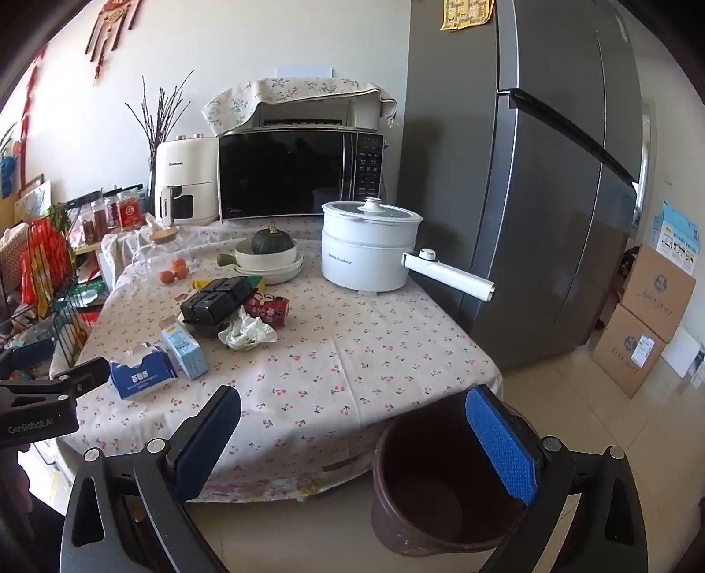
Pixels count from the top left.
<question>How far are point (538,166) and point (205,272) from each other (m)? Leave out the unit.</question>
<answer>0.856</answer>
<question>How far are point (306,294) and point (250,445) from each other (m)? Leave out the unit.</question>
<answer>0.359</answer>
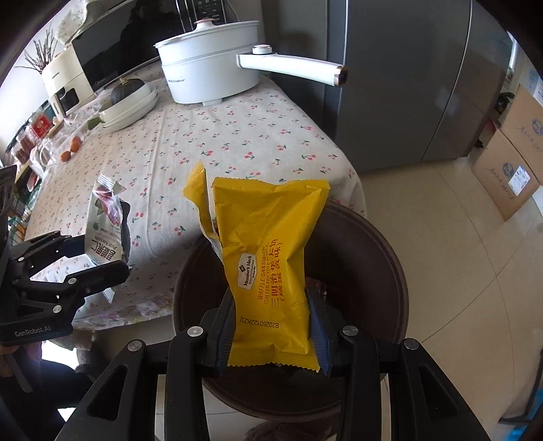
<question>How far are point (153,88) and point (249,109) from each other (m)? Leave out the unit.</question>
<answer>0.310</answer>
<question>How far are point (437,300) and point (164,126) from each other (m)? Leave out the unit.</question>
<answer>0.798</answer>
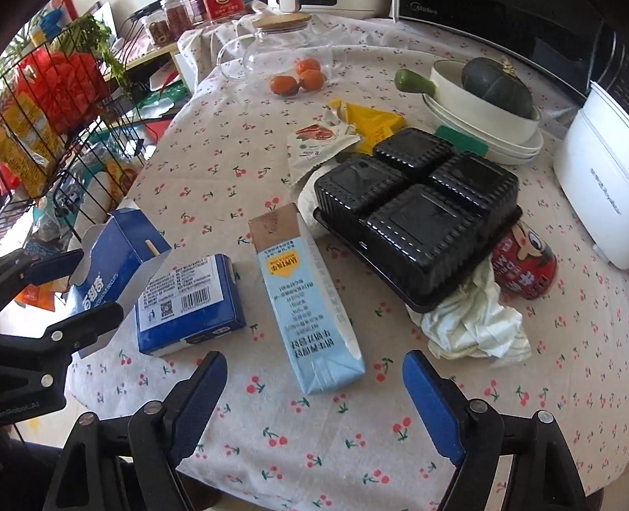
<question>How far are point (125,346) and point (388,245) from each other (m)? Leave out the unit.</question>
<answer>0.234</answer>
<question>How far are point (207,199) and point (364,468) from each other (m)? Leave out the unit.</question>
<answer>0.274</answer>
